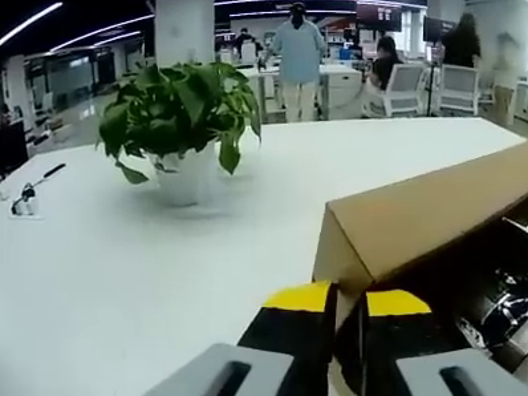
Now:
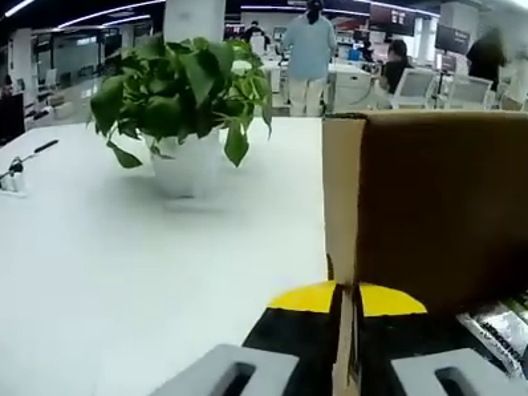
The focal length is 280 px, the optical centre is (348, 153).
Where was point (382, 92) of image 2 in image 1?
[374, 89]
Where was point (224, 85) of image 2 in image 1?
[215, 103]
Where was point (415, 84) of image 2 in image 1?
[406, 78]
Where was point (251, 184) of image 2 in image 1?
[248, 187]
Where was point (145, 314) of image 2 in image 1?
[160, 306]
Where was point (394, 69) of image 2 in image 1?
[384, 66]
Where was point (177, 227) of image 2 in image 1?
[184, 232]
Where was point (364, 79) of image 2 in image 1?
[355, 77]
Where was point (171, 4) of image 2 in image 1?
[160, 20]
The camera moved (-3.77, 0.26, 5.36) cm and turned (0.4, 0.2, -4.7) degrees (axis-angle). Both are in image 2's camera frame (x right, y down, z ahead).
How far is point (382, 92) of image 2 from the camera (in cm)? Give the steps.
In image 1: (374, 89)
Lens distortion: small
Corrected for the turn = (374, 89) rotated by (-0.4, -0.2, 4.7) degrees = (378, 93)
Disparity in x = 378 - 382 = -4 px, too small to triangulate
Estimated depth ≈ 280.2 cm
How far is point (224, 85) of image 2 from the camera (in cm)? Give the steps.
In image 1: (215, 103)
Lens distortion: too large to triangulate
Estimated depth ≈ 39.6 cm
